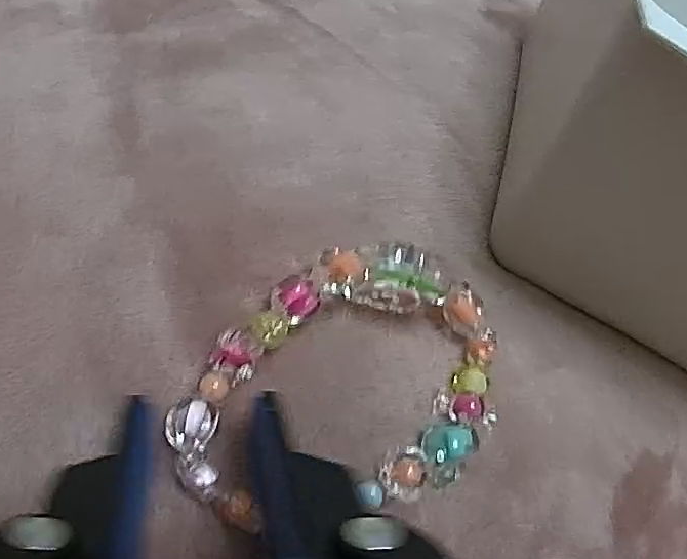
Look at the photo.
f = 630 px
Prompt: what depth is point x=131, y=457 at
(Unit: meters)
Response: 0.098 m.

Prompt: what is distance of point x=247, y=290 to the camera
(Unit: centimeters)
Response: 14.6 cm.

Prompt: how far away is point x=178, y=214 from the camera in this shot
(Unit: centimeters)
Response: 15.0 cm.

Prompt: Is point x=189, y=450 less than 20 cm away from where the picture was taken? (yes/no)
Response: Yes.

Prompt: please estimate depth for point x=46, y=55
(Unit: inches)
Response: 6.3 in.

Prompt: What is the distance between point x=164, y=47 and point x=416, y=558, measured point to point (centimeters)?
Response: 16.6 cm.

